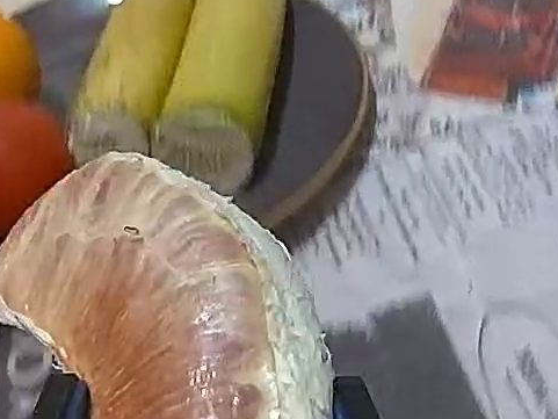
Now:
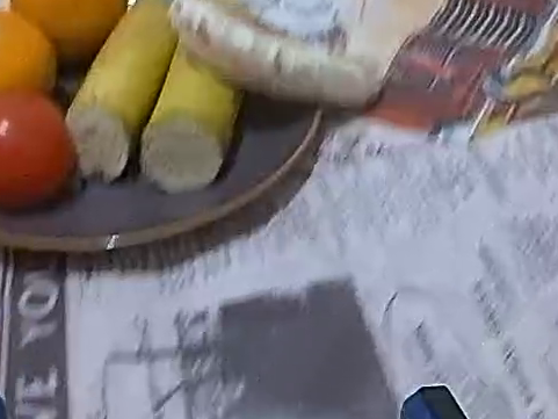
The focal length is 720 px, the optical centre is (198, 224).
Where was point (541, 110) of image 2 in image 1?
out of view
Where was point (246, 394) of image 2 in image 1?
out of view
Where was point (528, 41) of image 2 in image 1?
out of view
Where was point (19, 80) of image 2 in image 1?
out of view
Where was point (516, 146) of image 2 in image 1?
out of view
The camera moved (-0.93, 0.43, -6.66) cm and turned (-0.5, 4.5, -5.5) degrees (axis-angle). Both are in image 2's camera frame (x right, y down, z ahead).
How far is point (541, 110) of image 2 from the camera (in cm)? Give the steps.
In image 1: out of view, so can't triangulate
Depth ≈ 32.2 cm
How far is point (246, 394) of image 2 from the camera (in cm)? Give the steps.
In image 1: out of view, so can't triangulate
Depth ≈ 24.6 cm
